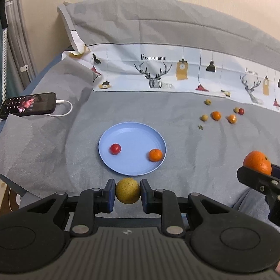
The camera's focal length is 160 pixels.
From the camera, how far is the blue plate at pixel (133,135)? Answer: Somewhere near 51.2 cm.
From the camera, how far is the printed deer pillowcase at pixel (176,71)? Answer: Somewhere near 75.9 cm.
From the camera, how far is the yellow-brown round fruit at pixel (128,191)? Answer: Somewhere near 12.4 cm.
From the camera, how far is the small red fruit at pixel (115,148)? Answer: Somewhere near 45.2 cm.
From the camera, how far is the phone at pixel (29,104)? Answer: Somewhere near 33.3 cm.
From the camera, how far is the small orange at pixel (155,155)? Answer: Somewhere near 44.6 cm.
